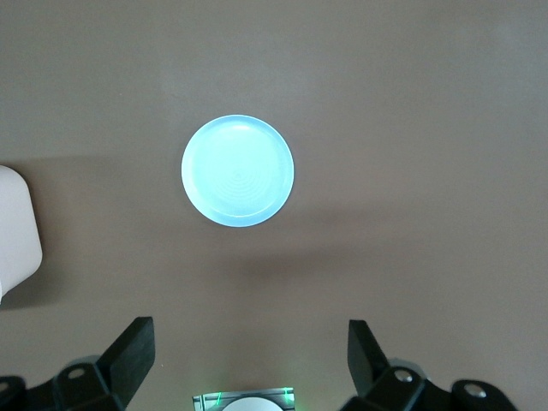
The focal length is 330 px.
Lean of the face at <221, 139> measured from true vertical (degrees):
88
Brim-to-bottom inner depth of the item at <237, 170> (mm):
10
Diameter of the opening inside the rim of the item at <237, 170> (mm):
172
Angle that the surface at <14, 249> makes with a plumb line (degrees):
13
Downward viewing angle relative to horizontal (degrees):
79
